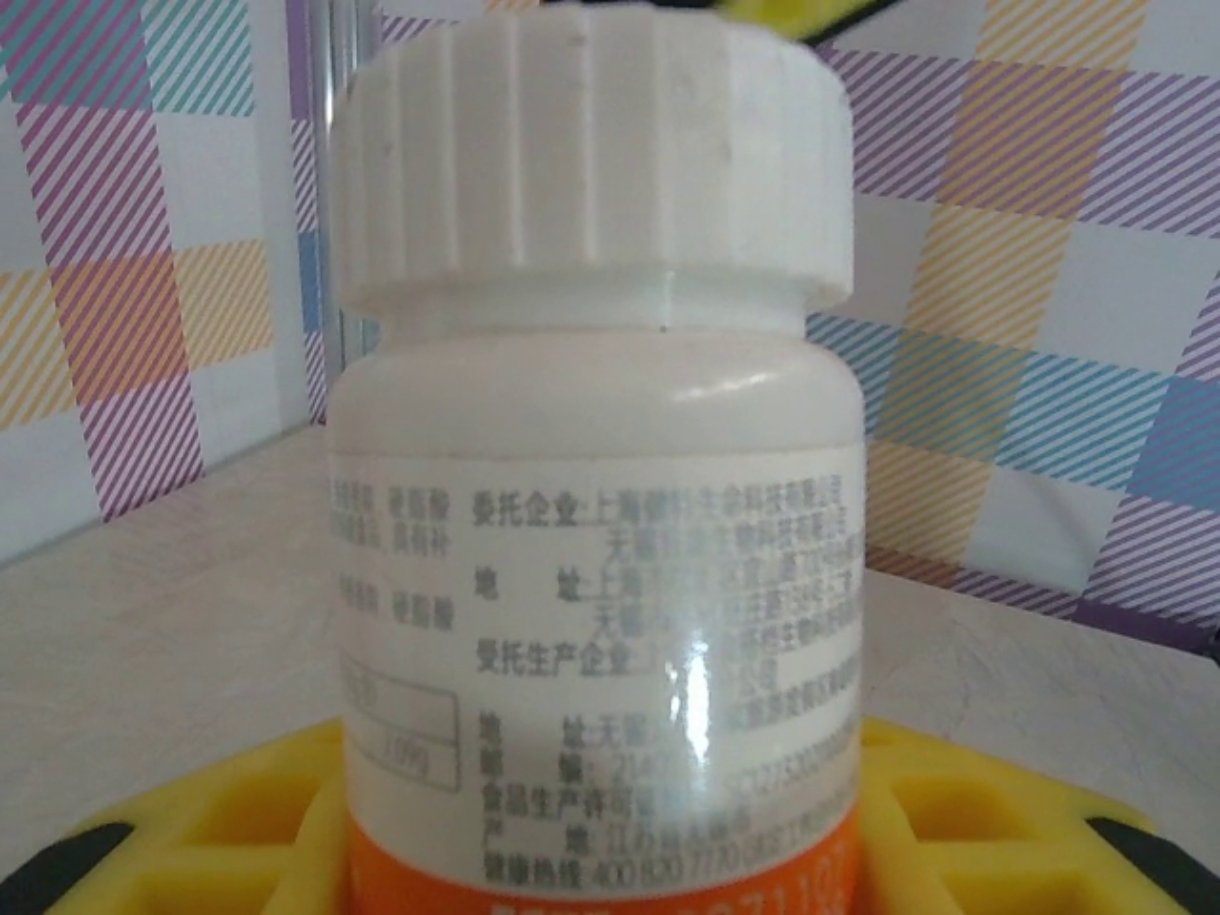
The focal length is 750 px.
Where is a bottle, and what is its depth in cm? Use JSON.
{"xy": [599, 447], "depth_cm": 4.8}
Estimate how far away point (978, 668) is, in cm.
45.0
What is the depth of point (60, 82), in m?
0.425
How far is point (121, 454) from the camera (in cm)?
50.9
